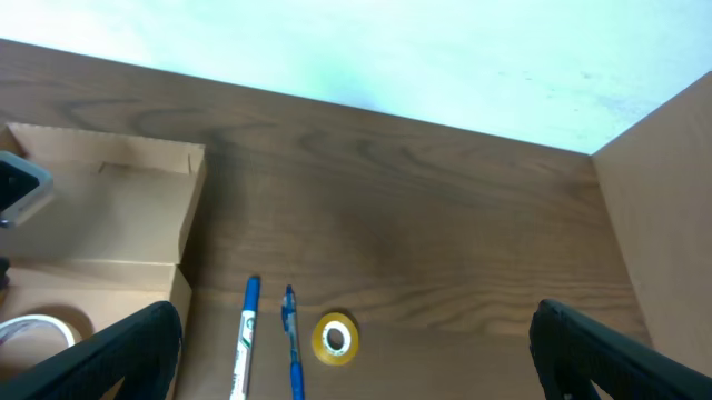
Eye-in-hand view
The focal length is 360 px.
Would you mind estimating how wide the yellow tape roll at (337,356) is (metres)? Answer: Roughly 0.055 metres
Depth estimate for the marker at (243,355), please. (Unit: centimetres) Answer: Roughly 39.6 centimetres
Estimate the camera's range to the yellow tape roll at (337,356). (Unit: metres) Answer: Roughly 0.415 metres
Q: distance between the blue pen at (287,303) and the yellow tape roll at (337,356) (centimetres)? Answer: Roughly 8.6 centimetres
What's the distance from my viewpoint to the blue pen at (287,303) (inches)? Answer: Roughly 17.4 inches
